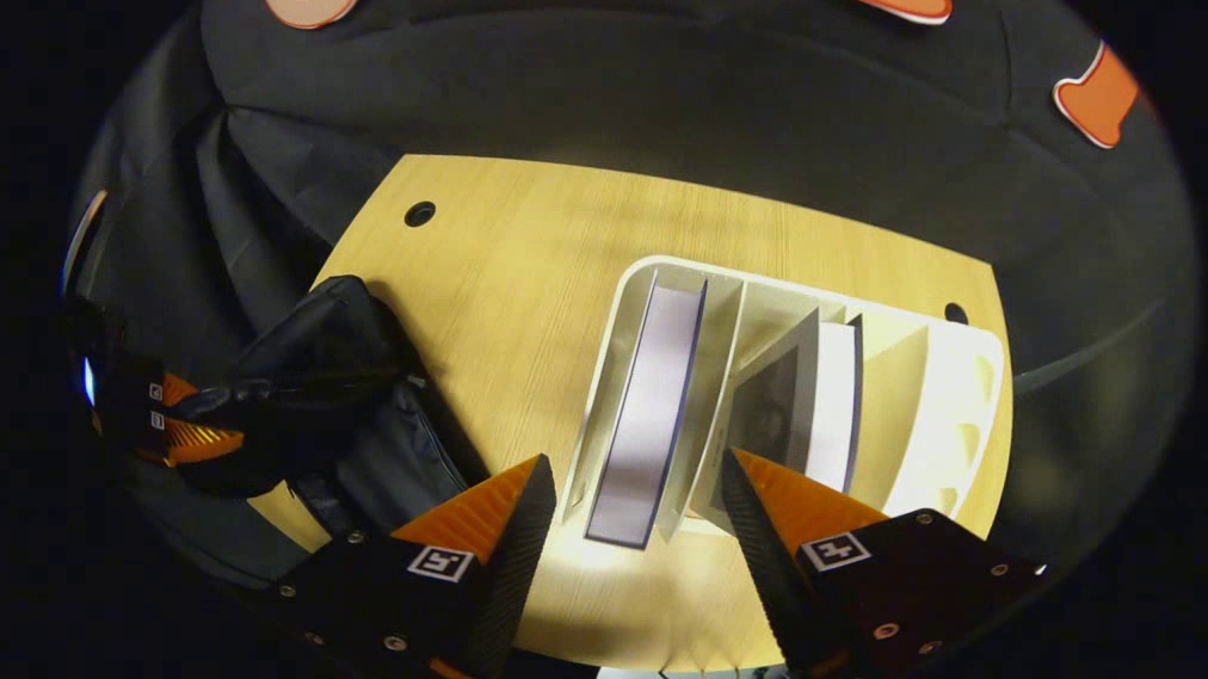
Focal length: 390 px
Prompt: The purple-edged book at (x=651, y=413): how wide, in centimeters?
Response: 3.4cm.

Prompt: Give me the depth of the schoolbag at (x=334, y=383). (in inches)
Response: 13.4in.

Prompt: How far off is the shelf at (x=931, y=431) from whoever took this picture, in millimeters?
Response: 218mm.

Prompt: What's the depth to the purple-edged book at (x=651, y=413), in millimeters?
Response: 196mm.

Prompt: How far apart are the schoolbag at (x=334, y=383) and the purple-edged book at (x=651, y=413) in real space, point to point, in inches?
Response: 14.8in.

